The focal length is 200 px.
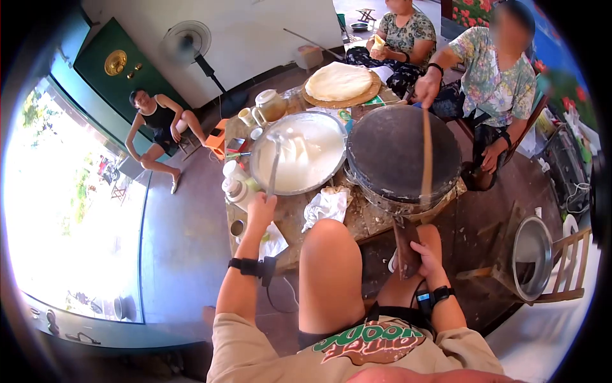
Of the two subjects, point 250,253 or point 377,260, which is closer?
point 250,253

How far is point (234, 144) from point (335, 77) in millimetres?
654

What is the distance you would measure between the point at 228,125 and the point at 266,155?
517 millimetres

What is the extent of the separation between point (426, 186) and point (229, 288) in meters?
0.535

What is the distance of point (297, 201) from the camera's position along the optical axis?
0.729 meters

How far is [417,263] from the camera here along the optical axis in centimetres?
44.5

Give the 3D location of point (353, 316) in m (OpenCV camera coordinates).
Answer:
(0.114, 0.289, 0.417)

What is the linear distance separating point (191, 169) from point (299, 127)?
68.73 inches

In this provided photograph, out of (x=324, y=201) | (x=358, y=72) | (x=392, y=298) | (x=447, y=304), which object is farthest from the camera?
(x=358, y=72)

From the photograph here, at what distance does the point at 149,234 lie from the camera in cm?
186.1

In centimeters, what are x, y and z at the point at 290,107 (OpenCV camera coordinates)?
(-9.3, -48.2, 94.9)

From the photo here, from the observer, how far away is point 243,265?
38.0 centimetres

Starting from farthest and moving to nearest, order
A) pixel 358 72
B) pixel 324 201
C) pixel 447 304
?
pixel 358 72 → pixel 324 201 → pixel 447 304

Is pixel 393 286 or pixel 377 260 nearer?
pixel 393 286

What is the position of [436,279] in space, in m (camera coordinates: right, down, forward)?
(0.330, 0.205, 0.391)

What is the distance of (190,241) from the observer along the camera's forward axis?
1.688 m

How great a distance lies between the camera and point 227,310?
1.073 ft

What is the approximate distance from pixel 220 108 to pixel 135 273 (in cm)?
251.3

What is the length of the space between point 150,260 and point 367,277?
236.4cm

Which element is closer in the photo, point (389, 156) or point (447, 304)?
point (447, 304)

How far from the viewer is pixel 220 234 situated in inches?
67.15

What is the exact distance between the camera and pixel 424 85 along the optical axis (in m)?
0.462

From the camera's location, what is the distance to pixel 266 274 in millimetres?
413
